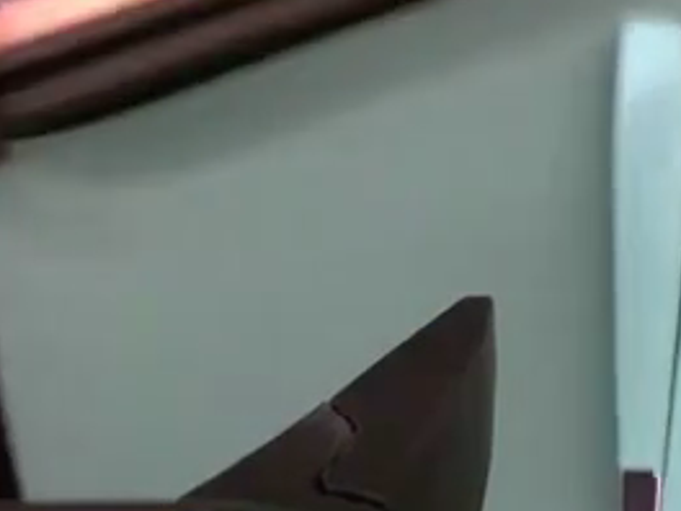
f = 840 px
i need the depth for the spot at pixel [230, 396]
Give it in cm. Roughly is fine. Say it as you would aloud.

Twenty-one centimetres

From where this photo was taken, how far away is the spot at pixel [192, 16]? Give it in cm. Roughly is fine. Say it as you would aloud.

Twenty-two centimetres

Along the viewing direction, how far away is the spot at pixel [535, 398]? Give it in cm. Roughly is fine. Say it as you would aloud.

Twenty centimetres

